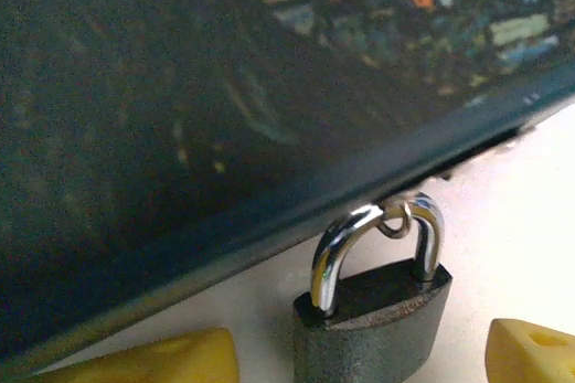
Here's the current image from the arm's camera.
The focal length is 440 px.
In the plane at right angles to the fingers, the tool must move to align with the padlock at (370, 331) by 2 mm to the right and 11 mm up.
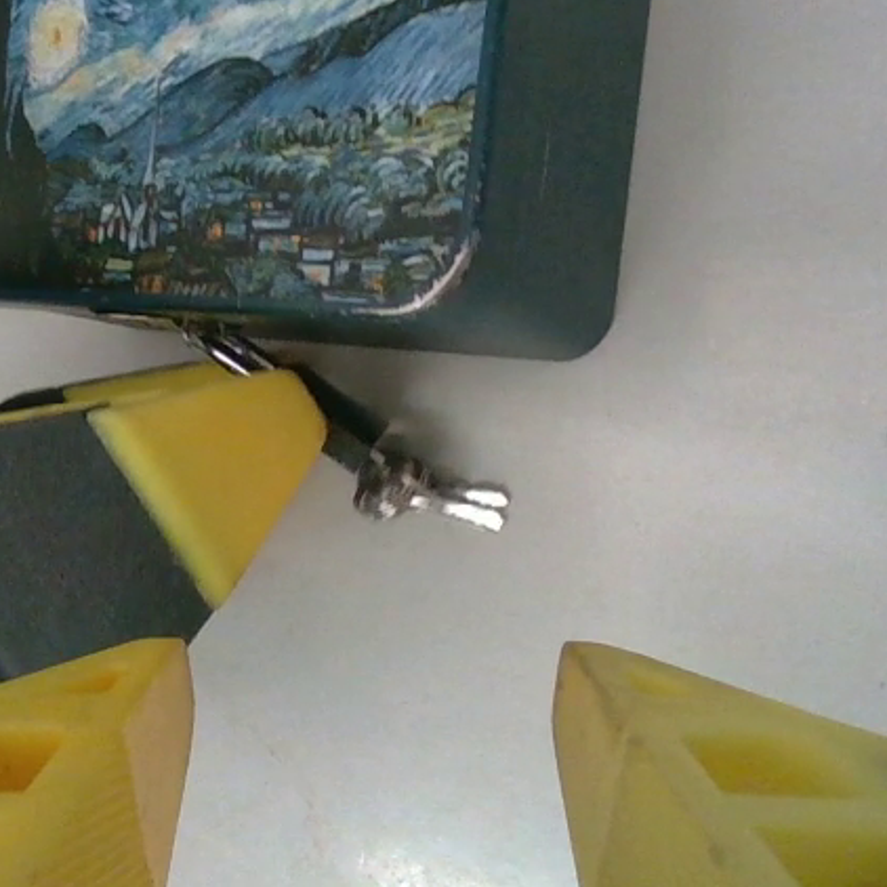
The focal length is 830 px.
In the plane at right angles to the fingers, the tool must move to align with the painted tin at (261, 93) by 20 mm to the left and 53 mm up.
